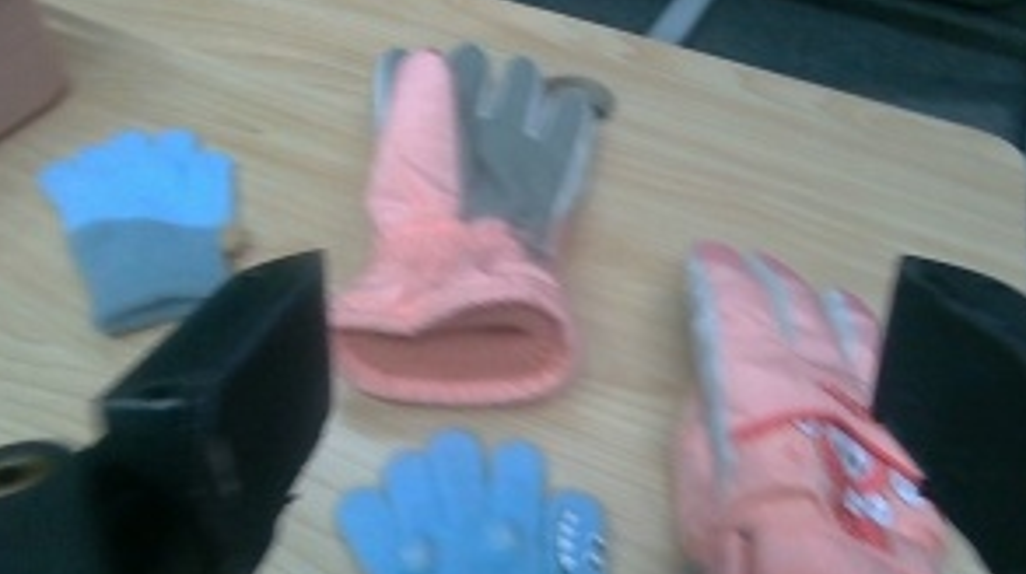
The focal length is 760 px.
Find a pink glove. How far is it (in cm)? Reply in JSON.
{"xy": [453, 327], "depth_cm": 28.5}
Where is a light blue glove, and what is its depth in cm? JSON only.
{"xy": [138, 190], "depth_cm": 36.5}
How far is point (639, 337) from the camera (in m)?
0.33
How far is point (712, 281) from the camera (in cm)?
29.1
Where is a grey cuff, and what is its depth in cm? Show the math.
Location: (148, 264)
Edge pixels: (84, 285), (223, 250)
Size in the image = sqrt((223 - 84)^2 + (285 - 250)^2) = 143 px
True size: about 5.8 cm
Distance from the camera = focal length * true size / size in the image = 760 * 5.8 / 143 = 30.8 cm
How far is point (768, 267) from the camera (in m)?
0.31
